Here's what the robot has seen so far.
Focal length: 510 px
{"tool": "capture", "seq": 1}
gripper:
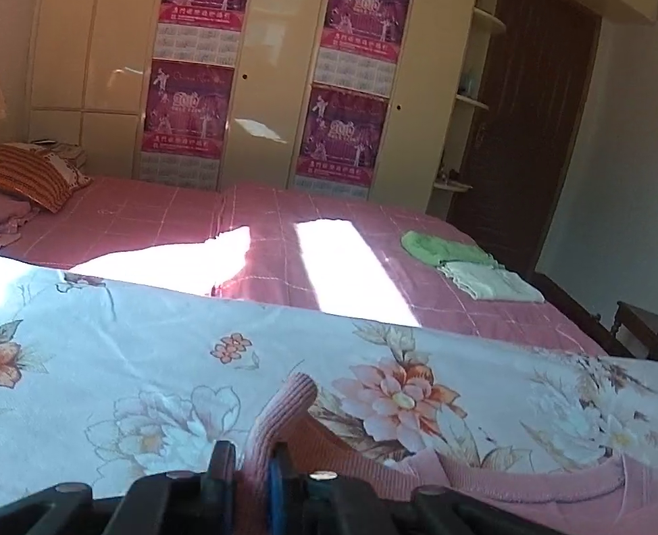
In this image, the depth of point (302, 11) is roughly 2.19m.
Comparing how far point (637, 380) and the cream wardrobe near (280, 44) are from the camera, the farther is the cream wardrobe near (280, 44).
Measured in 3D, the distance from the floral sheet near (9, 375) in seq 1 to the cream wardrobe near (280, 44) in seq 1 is 2.28m.
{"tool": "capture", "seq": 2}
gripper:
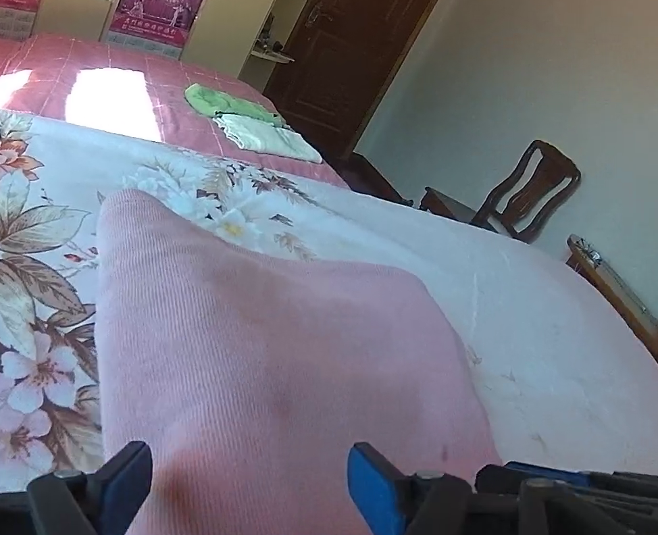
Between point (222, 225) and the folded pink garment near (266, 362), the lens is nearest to the folded pink garment near (266, 362).
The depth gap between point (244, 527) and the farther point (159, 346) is 0.05m.
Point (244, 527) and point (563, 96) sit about 2.86m from each other.
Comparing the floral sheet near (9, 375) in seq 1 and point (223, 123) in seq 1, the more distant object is point (223, 123) in seq 1.
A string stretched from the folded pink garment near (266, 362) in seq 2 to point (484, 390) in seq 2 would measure 0.25m.
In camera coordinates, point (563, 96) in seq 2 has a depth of 2.46m.
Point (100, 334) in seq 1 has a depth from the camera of 0.32m.
